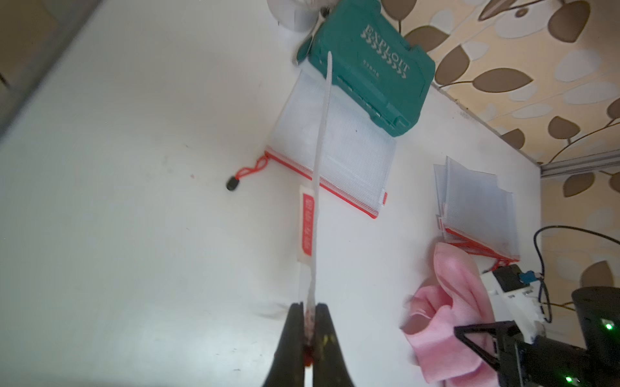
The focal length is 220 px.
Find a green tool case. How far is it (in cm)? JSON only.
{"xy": [384, 73], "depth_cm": 40.6}
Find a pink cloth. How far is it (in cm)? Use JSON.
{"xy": [450, 304], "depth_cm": 39.4}
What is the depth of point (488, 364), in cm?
33.1
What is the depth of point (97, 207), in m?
0.261
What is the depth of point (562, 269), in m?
0.631
